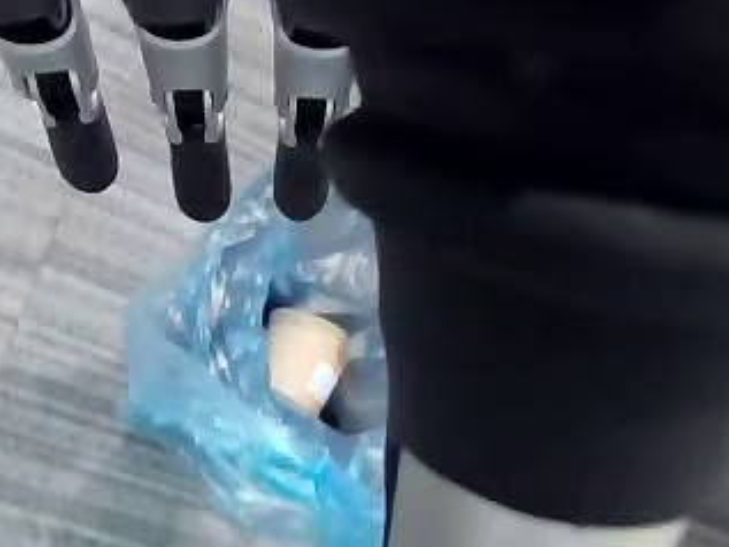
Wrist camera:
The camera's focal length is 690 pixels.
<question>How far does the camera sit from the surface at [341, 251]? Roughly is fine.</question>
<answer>About 45 cm from the camera.</answer>
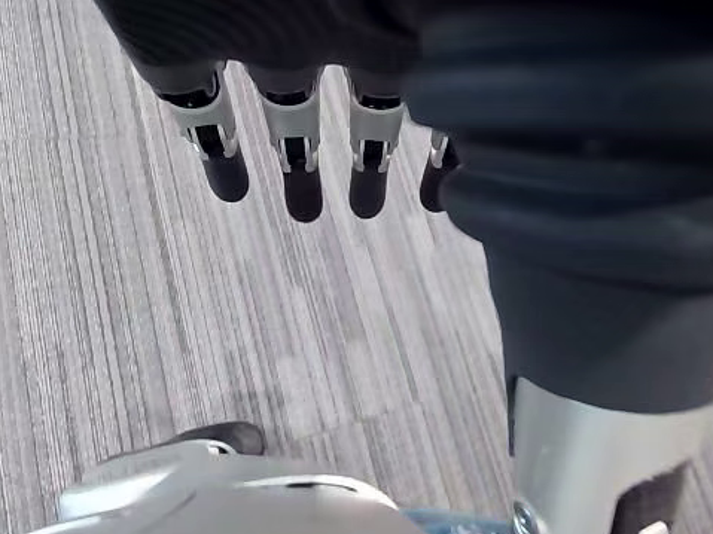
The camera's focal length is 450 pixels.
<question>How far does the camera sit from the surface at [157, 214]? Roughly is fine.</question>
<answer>About 61 cm from the camera.</answer>
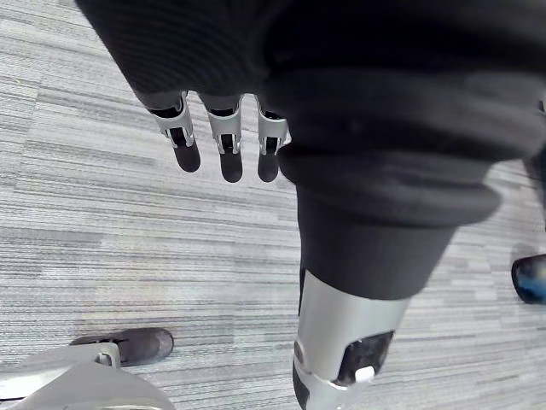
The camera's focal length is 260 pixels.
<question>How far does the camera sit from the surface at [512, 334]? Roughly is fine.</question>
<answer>About 91 cm from the camera.</answer>
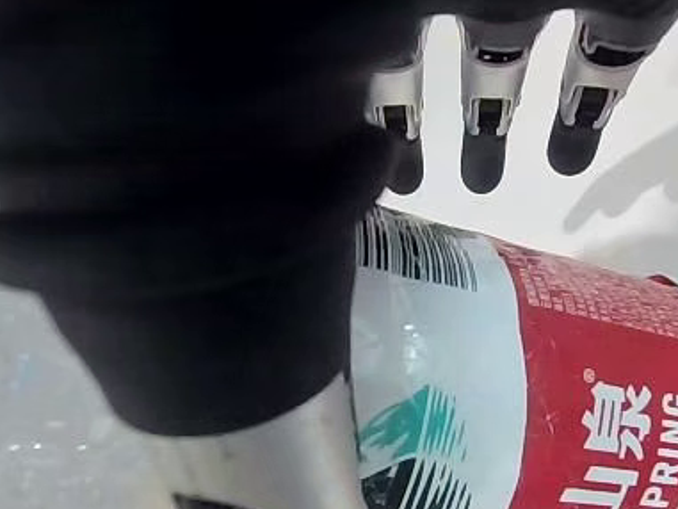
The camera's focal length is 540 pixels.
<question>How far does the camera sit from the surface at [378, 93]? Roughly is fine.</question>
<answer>About 14 cm from the camera.</answer>
